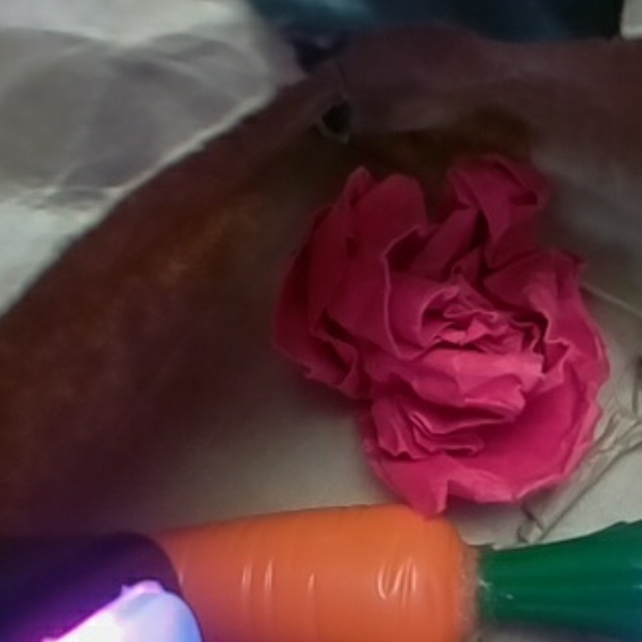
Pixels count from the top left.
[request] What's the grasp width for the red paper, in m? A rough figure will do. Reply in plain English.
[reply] Around 0.05 m, I'd say.
